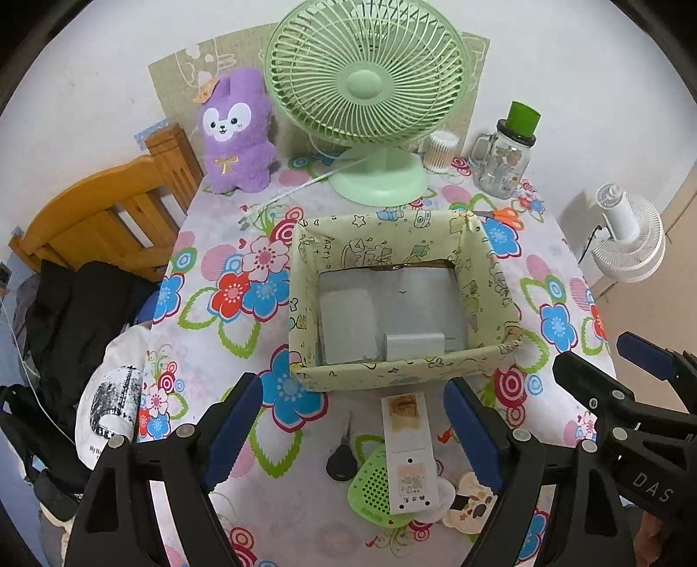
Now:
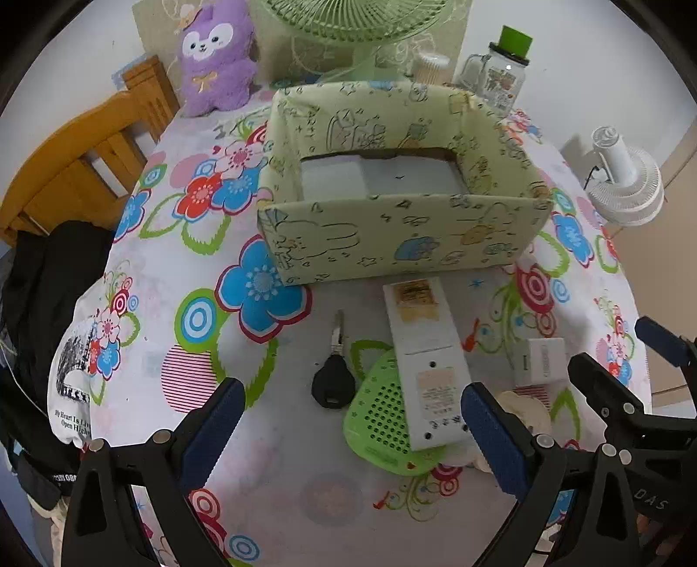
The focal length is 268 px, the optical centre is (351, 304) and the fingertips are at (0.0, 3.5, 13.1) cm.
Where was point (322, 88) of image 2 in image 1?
[336, 221]
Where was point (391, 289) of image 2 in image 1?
[387, 402]
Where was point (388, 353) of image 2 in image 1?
[382, 445]
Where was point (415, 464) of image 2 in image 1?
[394, 521]
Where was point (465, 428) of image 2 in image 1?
[427, 503]
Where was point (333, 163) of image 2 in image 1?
[347, 277]
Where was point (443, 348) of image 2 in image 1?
[419, 449]
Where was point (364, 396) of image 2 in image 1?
[363, 475]
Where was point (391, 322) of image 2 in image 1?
[384, 428]
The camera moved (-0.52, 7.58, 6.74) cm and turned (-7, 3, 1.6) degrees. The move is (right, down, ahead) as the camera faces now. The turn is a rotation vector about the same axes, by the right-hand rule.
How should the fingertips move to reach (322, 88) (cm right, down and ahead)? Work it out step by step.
Same point in image 1: (336, 221)
Lens distortion: too large to triangulate
Estimated depth ≈ 17.7 cm
Right of the camera ≈ -2.5 cm
Down from the camera ≈ -18.9 cm
Offset = (right, down, depth) - fingertips = (-2.5, -18.9, 17.7) - (0.0, 3.5, 13.1) = (-2.5, -22.4, 4.6) cm
Between the fingers? no
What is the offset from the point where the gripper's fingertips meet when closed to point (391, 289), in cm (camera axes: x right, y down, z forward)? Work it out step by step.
Same point in image 1: (387, 402)
Lens distortion: too large to triangulate
Estimated depth ≈ 19.6 cm
Right of the camera = (x - centre x) * depth / focal length = (391 - 351) * 19.6 / 268 = 2.9 cm
Down from the camera = (y - centre y) * depth / focal length = (289 - 304) * 19.6 / 268 = -1.1 cm
Offset = (right, down, depth) - fingertips = (2.9, -1.1, 19.6) - (0.0, 3.5, 13.1) = (2.9, -4.6, 6.5) cm
Between the fingers? no
